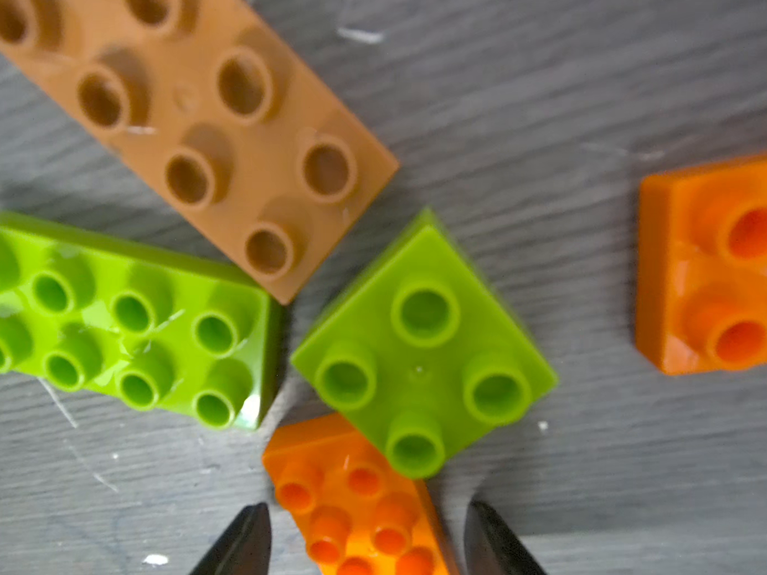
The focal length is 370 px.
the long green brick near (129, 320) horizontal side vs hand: left
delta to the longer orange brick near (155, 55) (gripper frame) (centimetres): 3.5 to the left; 9.5 up; 0.4 forward
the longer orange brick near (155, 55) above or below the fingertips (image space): above
